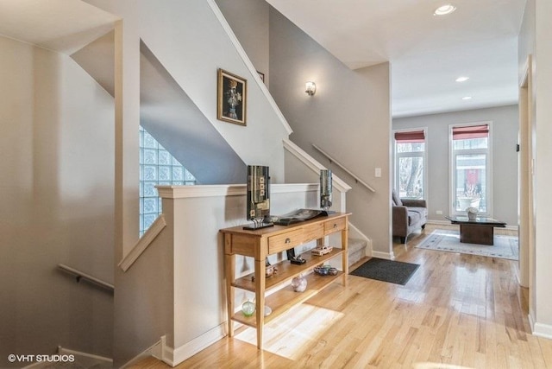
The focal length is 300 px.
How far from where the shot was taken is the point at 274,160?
379 cm

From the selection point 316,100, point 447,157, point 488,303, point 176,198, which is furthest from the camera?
point 447,157

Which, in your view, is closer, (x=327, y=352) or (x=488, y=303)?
(x=327, y=352)

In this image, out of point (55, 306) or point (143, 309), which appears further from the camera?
point (55, 306)

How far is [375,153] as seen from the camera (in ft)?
13.1

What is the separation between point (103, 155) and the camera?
10.6 feet

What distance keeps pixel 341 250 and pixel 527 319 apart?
149 centimetres

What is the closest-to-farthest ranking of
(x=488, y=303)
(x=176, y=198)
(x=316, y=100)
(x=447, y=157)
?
(x=176, y=198) → (x=488, y=303) → (x=316, y=100) → (x=447, y=157)

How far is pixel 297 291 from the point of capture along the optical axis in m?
2.46

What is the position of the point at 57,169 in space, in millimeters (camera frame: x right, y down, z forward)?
(-2091, -140, 2873)

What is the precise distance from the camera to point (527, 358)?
1778 millimetres

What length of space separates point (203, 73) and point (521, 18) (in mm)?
3036

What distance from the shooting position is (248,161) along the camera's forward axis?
337 centimetres

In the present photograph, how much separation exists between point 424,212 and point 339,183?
10.6ft

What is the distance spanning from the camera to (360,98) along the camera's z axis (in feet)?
13.4

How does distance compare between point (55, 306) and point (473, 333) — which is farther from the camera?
point (55, 306)

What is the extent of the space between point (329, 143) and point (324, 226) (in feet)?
6.45

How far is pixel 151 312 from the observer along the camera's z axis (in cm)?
196

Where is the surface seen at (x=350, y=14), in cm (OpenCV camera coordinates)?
(70, -159, 281)

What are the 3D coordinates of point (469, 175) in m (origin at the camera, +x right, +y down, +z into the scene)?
(4.23, -0.19, 6.56)

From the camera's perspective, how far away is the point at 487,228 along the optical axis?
4703 millimetres

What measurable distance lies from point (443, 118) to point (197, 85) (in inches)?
240

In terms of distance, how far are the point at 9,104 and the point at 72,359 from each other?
2494mm
